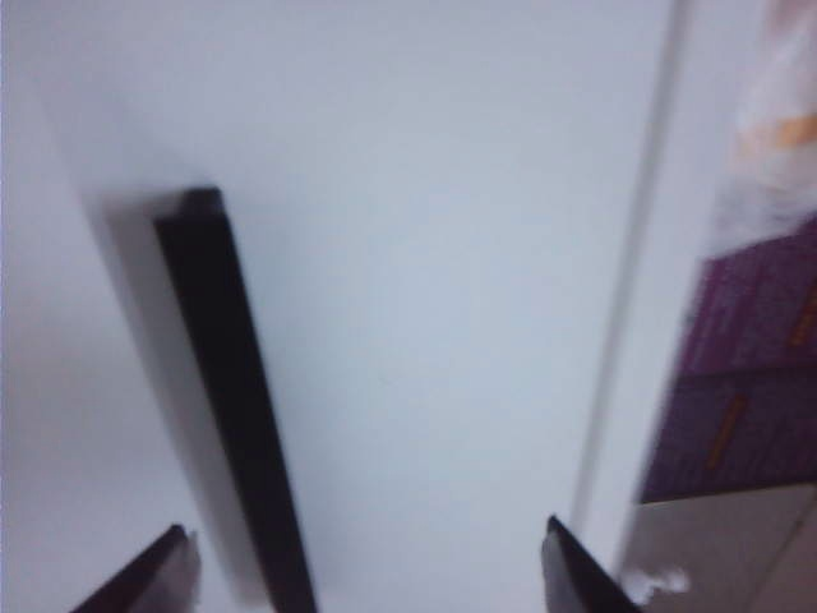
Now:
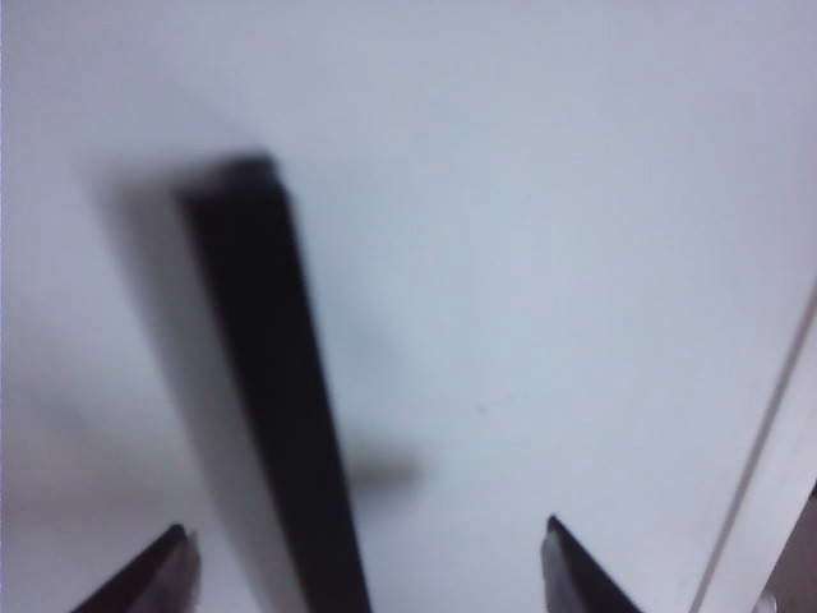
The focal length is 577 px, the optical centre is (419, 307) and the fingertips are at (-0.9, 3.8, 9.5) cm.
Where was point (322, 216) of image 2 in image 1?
[252, 227]
